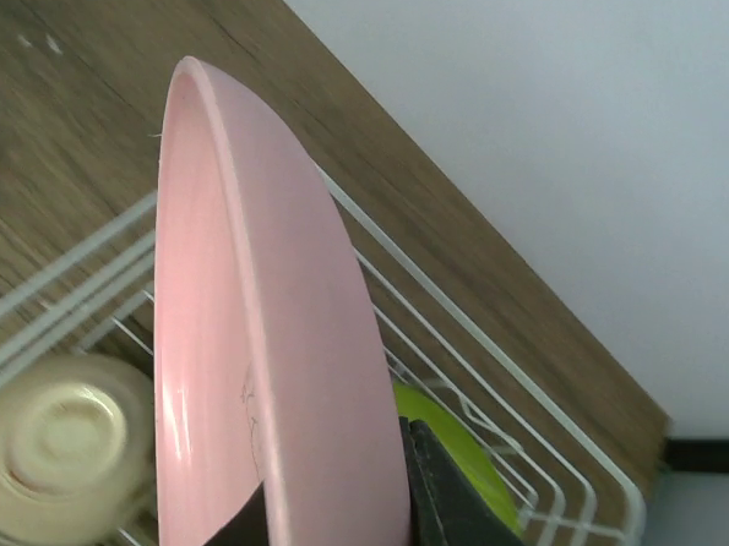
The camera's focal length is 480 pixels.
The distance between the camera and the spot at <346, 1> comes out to 48.5 centimeters.
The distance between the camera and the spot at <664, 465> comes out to 58.8 centimeters.
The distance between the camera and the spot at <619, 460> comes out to 52.5 centimeters.
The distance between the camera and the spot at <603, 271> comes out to 50.8 centimeters.
